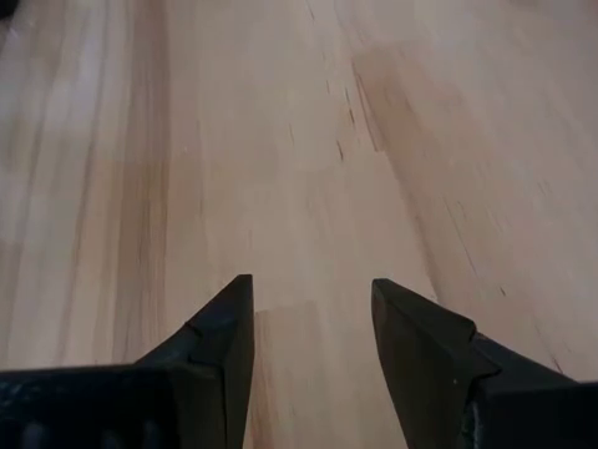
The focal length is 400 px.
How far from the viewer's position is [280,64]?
24.1 centimetres

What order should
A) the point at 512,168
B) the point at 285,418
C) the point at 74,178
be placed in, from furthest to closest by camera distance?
the point at 74,178 → the point at 512,168 → the point at 285,418

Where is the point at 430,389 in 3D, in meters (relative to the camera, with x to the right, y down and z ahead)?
(0.024, 0.030, 0.073)

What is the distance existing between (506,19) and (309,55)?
11.0 centimetres

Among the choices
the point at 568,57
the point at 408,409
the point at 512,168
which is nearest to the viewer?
the point at 408,409

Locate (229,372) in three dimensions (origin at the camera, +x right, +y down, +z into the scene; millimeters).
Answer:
(-12, 25, 69)

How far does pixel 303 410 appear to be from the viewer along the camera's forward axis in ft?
0.482

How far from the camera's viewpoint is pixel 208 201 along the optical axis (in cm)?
20.3

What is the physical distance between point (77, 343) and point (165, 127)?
0.125 meters

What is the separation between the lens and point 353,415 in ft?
0.469

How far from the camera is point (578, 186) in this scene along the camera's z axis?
0.546ft

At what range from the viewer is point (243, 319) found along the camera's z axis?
8.1cm

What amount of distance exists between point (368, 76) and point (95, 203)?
16.4 centimetres

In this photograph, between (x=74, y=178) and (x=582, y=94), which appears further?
(x=74, y=178)

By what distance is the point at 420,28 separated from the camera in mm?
231

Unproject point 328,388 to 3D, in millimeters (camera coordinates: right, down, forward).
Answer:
(11, 61, 149)

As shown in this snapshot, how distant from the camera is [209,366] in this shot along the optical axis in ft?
0.196

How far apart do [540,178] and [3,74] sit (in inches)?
14.29

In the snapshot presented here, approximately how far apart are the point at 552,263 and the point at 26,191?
0.272 meters

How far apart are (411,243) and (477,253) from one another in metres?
0.026

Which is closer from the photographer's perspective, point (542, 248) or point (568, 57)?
point (542, 248)

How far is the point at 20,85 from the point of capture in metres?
0.289
